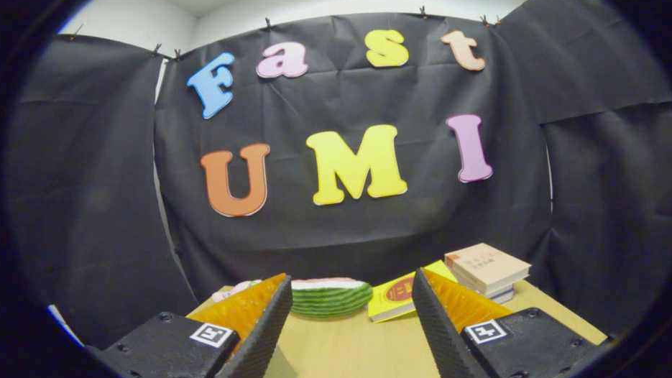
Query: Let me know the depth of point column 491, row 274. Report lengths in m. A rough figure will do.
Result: around 0.47 m
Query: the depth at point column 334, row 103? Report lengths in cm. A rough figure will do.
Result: around 82 cm
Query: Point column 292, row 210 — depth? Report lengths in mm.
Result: around 863 mm
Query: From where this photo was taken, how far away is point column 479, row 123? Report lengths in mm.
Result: around 773 mm
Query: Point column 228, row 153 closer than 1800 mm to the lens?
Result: yes
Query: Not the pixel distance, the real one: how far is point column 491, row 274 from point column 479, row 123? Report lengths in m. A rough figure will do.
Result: around 0.67 m
